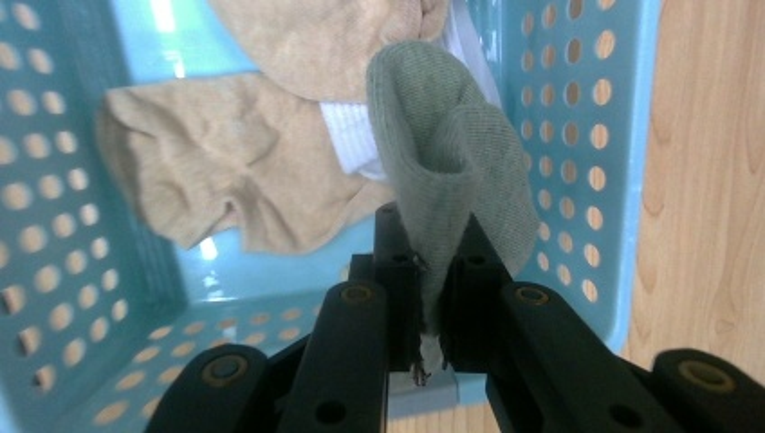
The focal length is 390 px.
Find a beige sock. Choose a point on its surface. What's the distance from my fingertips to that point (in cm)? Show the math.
Where the fingertips would meet: at (412, 239), depth ≈ 11.2 cm
Beige sock: at (215, 147), depth ≈ 17.6 cm
Forward = object depth − fingertip depth = 17.6 − 11.2 = 6.4 cm
Right of the fingertips ≈ -8.4 cm
Down from the fingertips ≈ -3.8 cm
Distance = √(forward² + right² + down²) = √(6.4² + (-8.4)² + (-3.8)²) = 11.2 cm
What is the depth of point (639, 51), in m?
0.115
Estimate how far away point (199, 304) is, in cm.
19.8
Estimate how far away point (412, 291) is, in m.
0.080
